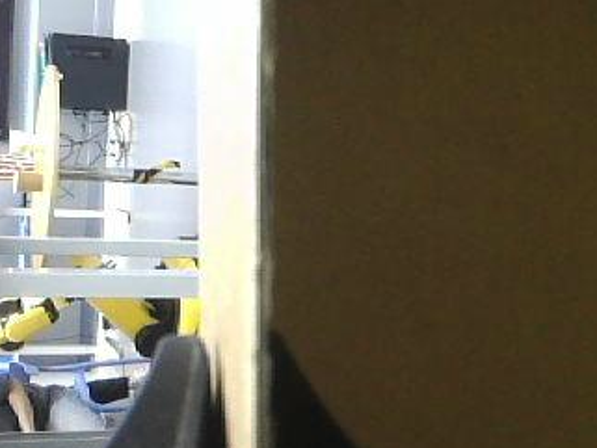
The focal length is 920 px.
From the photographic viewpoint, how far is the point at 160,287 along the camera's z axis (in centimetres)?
181.4

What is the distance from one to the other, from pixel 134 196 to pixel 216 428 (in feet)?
16.83

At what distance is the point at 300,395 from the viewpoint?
0.325 feet

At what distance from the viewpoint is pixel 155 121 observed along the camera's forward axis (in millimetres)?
5028

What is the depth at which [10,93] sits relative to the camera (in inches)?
214.80

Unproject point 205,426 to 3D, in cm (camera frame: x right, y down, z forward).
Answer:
(-1.0, 2.1, 9.6)

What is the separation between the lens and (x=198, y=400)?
0.325 ft

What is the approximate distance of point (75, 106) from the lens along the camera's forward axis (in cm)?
554.8

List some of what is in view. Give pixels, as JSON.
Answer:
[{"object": "box", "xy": [519, 131]}]

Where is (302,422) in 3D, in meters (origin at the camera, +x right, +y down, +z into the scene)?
(0.000, 0.020, 0.093)

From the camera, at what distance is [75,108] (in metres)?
5.55

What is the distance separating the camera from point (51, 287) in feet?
5.62
